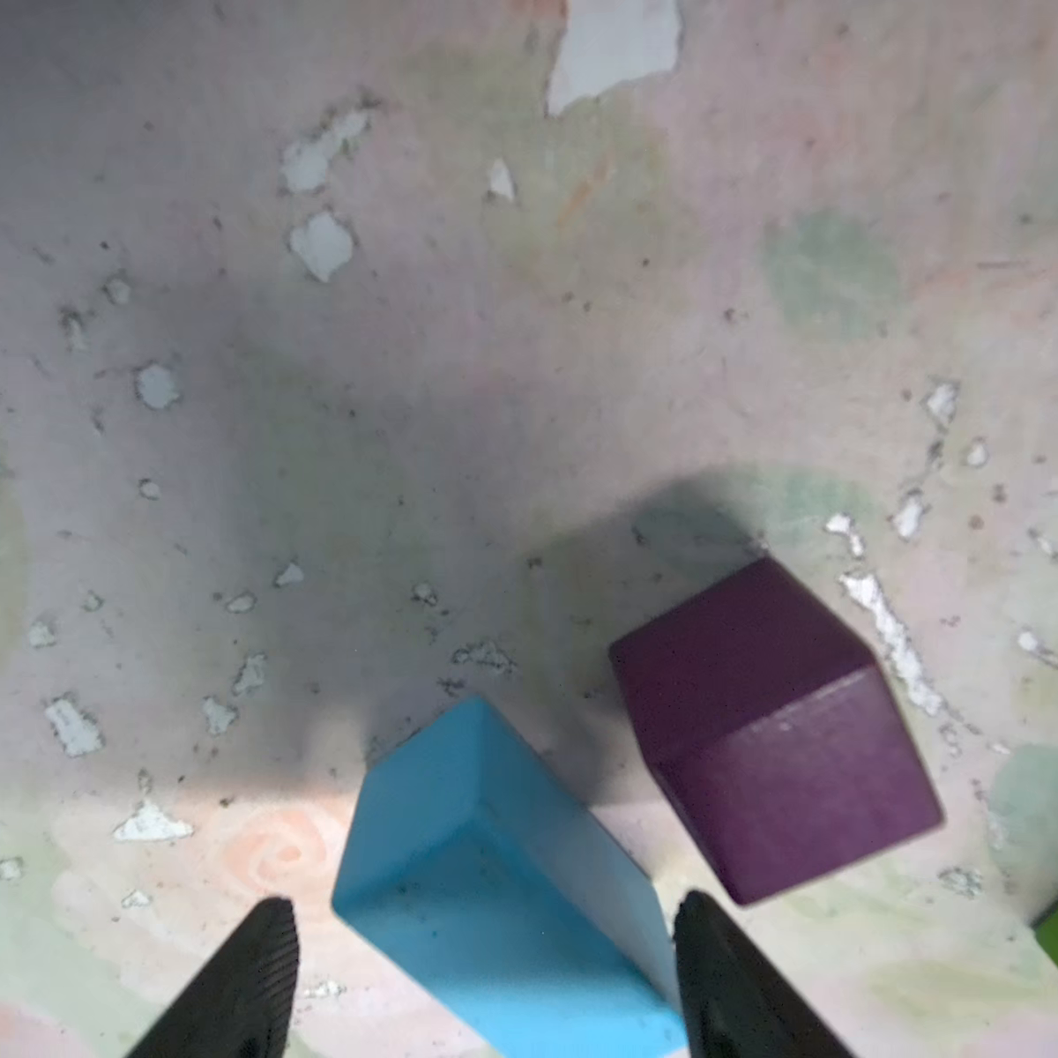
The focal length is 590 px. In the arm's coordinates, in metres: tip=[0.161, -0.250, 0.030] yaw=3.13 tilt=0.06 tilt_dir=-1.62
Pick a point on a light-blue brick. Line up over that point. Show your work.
Light-blue brick: pixel (513, 935)
Spot straight below the gripper: (487, 891)
Gap right in the image ≈ 0.004 m
Gap up in the image ≈ 0.004 m
Image right, in the arm's axes = (cos(yaw), sin(yaw)) = (cos(3.13), sin(3.13)) = (-1.000, 0.012)
Image up, in the arm's axes = (-sin(yaw), cos(yaw)) = (-0.012, -1.000)
Move = gap right × image right + gap up × image up = 0.004 × (-1.000, 0.012) + 0.004 × (-0.012, -1.000) = (-0.004, -0.004) m
New position = tip + move = (0.161, -0.250) + (-0.004, -0.004) = (0.157, -0.254) m
Length of the move = √((-0.004)² + (-0.004)²) = 0.006 m
Already lined up (within 0.02 m)? 0.006 < 0.02, so yes
